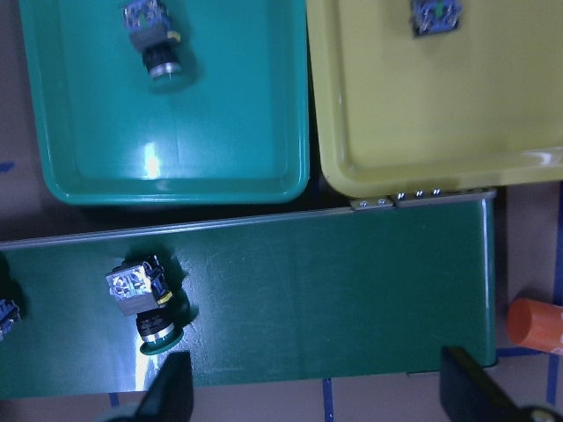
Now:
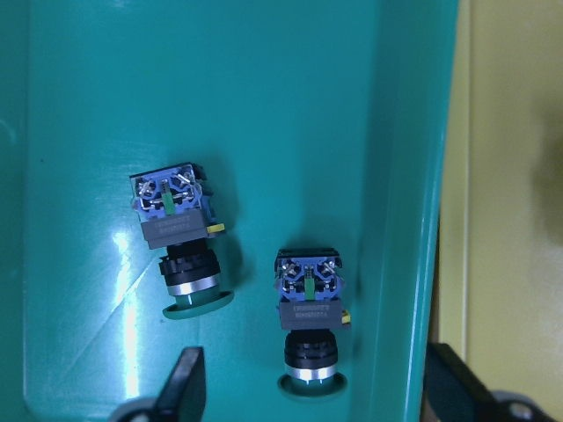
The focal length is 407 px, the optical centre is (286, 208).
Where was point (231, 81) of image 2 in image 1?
out of view
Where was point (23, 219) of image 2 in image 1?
[59, 48]
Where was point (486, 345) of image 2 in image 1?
[360, 109]
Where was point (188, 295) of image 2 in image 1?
[159, 76]
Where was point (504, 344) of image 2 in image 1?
[371, 107]
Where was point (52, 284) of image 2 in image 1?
[82, 90]
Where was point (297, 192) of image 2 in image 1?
[226, 13]
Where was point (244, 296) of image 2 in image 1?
[200, 88]
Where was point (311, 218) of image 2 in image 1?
[237, 30]
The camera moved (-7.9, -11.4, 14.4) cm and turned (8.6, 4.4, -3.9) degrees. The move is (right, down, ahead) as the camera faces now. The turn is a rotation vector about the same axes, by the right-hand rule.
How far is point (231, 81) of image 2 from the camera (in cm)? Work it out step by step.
Same point in image 1: out of view, so can't triangulate
Estimated depth ≈ 23.2 cm
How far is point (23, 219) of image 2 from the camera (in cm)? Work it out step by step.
Same point in image 1: (59, 48)
Lens distortion: small
Without the rotation = (59, 48) rotated by (-8.6, -4.4, 3.9) degrees = (38, 94)
Parallax in y = 94 - 219 = -125 px
Pixels from centre = 94 - 208 = -114 px
Depth = (focal length * move down - pixels from centre * move ahead) / parallax = (407 * (-11.4) - (-114) * 14.4) / (-125) = (-4639.8 - (-1641.6)) / (-125) = -2998.2 / (-125) = 24.0 cm
